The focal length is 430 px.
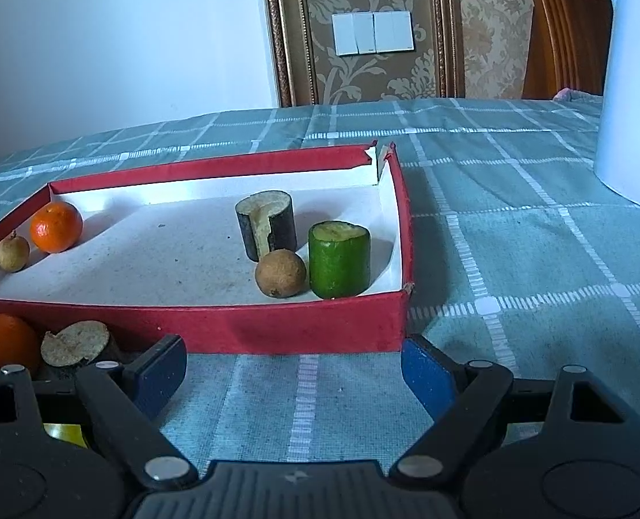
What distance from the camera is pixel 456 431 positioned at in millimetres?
68

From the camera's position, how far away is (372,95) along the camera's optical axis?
881mm

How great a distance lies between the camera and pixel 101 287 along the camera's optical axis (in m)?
0.258

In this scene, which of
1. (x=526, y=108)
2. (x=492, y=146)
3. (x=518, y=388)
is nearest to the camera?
(x=518, y=388)

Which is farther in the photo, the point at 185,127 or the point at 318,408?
the point at 185,127

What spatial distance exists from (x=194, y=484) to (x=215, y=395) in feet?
0.437

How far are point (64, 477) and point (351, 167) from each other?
0.317 meters

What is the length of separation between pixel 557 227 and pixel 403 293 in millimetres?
172

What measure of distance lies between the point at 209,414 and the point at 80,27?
95.9cm

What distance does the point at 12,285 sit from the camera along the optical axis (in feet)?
0.873

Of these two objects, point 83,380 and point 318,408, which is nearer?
point 83,380

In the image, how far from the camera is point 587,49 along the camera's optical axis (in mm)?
841

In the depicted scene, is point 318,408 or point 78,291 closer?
point 318,408

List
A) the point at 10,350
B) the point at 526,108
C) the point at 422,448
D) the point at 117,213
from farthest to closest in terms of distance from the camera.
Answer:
the point at 526,108, the point at 117,213, the point at 10,350, the point at 422,448

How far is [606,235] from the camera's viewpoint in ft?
0.842

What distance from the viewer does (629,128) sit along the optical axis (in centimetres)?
28.1

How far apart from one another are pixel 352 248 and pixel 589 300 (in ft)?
0.453

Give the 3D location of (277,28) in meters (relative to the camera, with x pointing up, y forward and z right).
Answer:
(0.456, 0.760, -0.080)

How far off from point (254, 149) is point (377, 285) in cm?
30.0

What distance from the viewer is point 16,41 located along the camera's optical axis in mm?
722

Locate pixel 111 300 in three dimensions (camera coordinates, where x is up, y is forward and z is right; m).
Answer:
(-0.027, 0.245, -0.129)

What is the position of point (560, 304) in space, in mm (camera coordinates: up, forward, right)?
(-26, 207, 131)

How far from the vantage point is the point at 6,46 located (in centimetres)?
72.0
